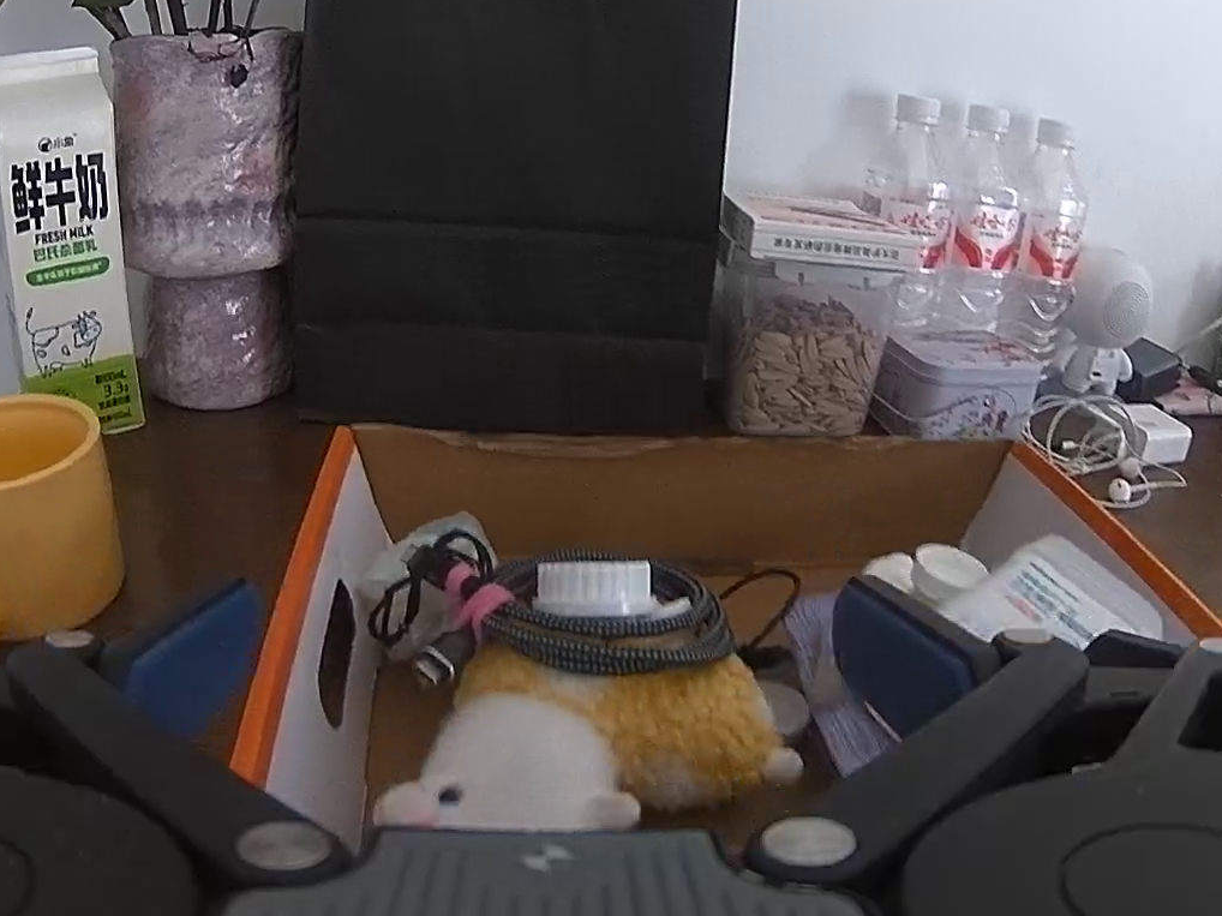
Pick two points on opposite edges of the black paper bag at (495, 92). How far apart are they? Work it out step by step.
True size ≈ 24.6 cm
Edge pixels: (303, 79), (728, 109)
Apparent size = √((728 - 303)² + (109 - 79)²) = 426 px
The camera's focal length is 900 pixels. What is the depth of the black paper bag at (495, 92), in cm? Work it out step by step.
Distance = focal length × true size / apparent size = 900 × 24.6 / 426 = 52.0 cm
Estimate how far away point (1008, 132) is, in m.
0.60
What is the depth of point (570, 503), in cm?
39.7
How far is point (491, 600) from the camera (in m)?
0.27
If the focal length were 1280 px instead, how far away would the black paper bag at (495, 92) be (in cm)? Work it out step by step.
Distance = focal length × true size / apparent size = 1280 × 24.6 / 426 = 73.9 cm
